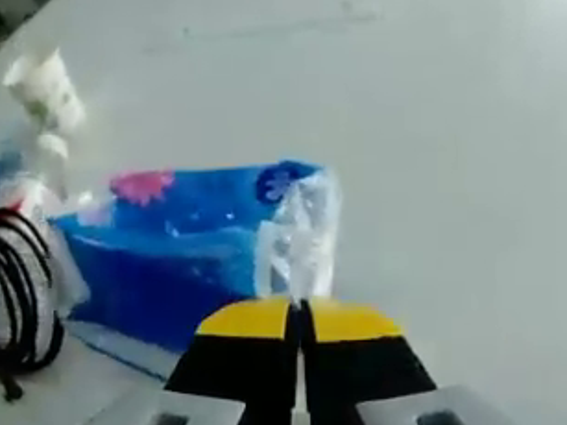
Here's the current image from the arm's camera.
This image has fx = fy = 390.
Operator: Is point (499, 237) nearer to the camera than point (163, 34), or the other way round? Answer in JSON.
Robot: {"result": "point (499, 237)"}
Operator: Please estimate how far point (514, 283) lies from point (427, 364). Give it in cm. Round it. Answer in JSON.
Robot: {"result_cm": 7}
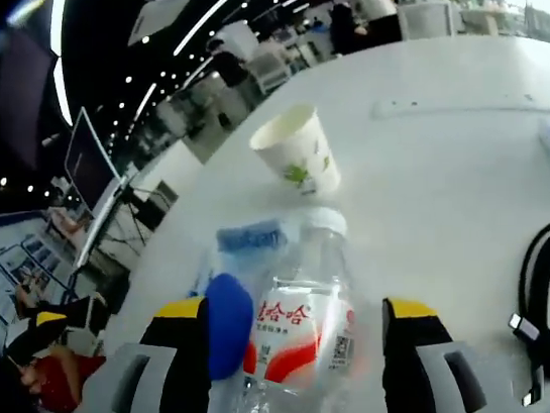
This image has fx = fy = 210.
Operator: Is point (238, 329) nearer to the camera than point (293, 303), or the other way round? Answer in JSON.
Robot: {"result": "point (293, 303)"}
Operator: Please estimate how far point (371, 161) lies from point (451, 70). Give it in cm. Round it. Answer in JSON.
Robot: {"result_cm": 30}
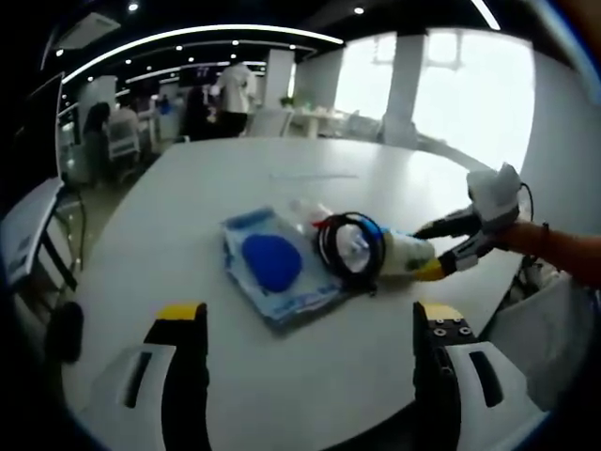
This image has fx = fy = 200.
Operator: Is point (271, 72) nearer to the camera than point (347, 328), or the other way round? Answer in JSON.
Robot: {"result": "point (347, 328)"}
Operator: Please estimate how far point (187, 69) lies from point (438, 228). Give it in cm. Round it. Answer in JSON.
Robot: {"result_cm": 334}
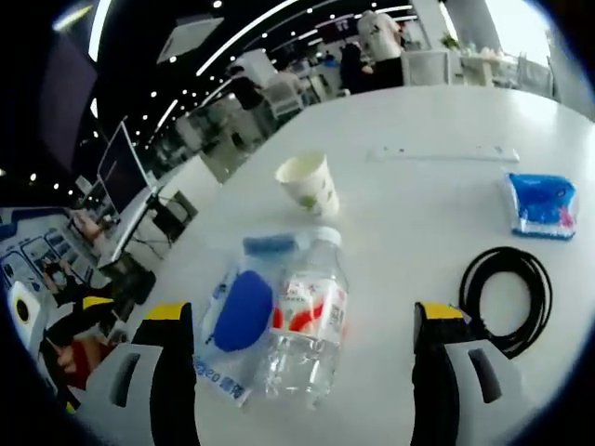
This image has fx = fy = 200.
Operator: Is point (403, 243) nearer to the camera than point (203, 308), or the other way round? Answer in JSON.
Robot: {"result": "point (403, 243)"}
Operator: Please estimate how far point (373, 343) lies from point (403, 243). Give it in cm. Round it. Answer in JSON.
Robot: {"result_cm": 11}
